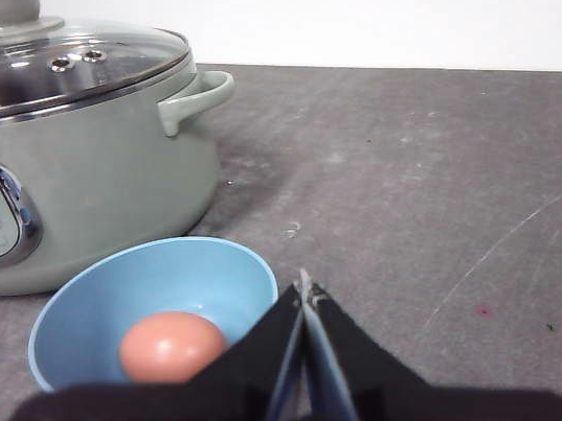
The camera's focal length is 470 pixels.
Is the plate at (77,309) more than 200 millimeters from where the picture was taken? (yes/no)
yes
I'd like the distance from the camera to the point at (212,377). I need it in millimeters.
~81 millimeters
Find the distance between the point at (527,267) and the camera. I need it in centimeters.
~31.9 centimeters
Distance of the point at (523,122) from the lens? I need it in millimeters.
~522 millimeters
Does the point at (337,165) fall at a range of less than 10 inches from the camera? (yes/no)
no
